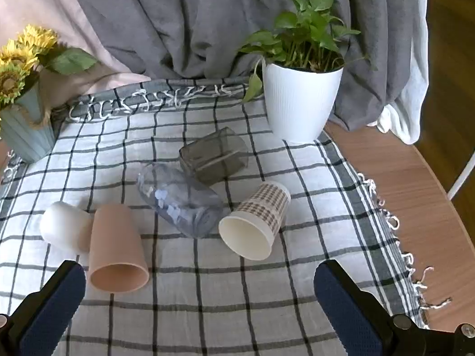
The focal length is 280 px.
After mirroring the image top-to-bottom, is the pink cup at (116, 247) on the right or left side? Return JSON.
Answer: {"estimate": "left"}
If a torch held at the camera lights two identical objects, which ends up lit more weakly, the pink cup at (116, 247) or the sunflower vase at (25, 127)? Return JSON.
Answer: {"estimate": "the sunflower vase"}
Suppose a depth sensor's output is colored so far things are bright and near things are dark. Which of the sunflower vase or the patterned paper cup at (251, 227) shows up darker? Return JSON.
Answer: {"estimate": "the patterned paper cup"}
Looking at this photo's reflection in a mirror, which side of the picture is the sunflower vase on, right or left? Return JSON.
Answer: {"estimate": "right"}
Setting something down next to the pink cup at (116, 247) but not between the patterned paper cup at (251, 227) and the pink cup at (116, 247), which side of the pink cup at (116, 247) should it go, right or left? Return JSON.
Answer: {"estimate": "left"}
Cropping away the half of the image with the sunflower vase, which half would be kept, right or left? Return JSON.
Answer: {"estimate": "right"}
